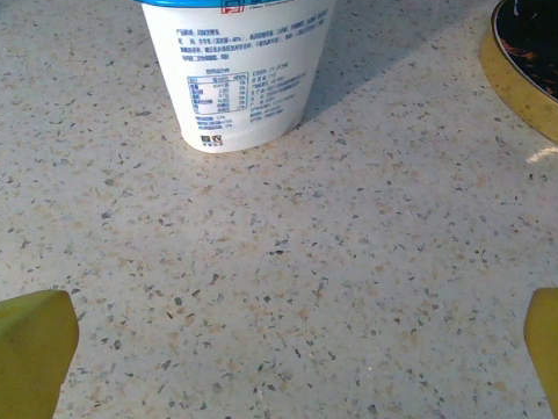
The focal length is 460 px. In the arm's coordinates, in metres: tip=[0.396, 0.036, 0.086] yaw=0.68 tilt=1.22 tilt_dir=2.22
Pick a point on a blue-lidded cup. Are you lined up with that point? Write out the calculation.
Blue-lidded cup: pixel (233, 24)
Going straight down, the gripper lands at: (278, 410)
Offset right in the picture ≈ -0.022 m
Offset up in the picture ≈ 0.097 m
Picture right, in the arm's axes = (cos(yaw), sin(yaw)) = (cos(0.68), sin(0.68)) = (0.778, 0.629)
Picture up, in the arm's axes = (-sin(yaw), cos(yaw)) = (-0.629, 0.778)
Move = offset right × picture right + offset up × picture up = -0.022 × (0.778, 0.629) + 0.097 × (-0.629, 0.778) = (-0.078, 0.062) m
New position = tip + move = (0.396, 0.036) + (-0.078, 0.062) = (0.318, 0.098) m
Length of the move = √((-0.078)² + 0.062²) = 0.100 m
Lined up (within 0.02 m)? 0.100 ≥ 0.02, so no
